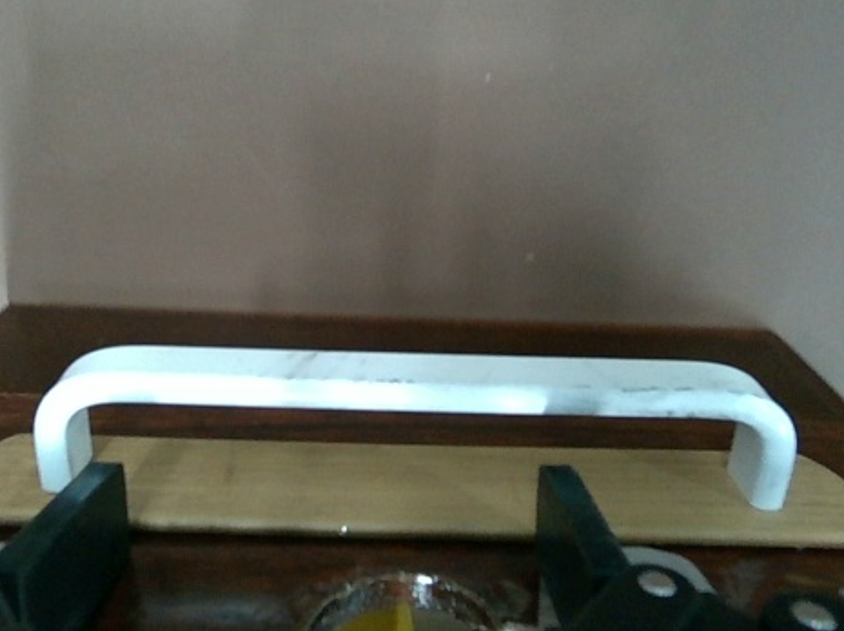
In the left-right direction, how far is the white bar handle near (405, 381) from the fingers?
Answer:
Right 1.7 cm
